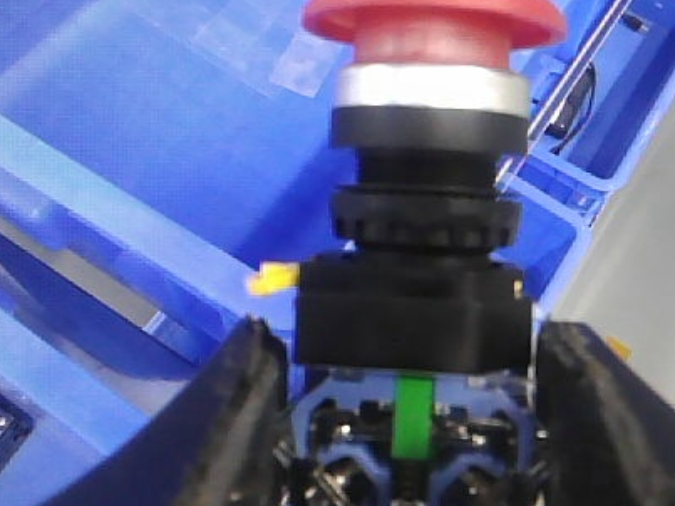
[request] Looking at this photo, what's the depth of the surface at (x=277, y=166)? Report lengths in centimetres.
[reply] 47.4 cm
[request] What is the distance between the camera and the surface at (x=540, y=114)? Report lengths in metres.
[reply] 0.518 m
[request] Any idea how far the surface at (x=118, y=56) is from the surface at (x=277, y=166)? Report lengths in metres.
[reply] 0.119 m
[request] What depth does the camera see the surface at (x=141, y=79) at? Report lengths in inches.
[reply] 19.4 in
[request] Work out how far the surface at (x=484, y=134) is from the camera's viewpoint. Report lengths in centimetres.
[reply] 10.6 cm
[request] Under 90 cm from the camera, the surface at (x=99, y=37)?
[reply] yes
